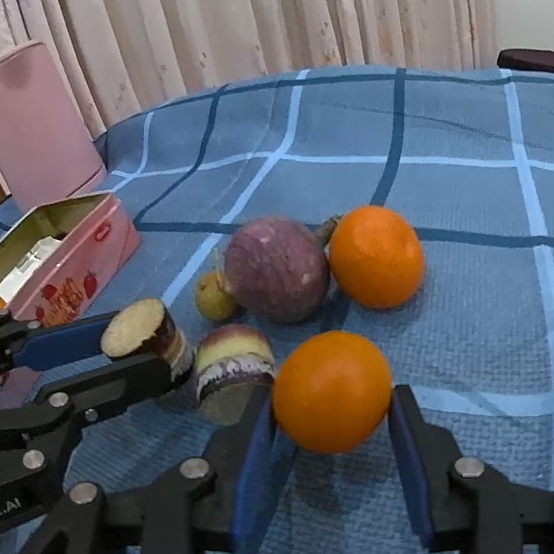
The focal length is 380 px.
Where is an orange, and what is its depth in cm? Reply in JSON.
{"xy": [331, 390], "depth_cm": 10.2}
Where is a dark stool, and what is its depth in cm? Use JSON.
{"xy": [517, 57], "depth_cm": 141.8}
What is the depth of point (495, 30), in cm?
174.7
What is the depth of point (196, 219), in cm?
27.7
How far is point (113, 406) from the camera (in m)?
0.11
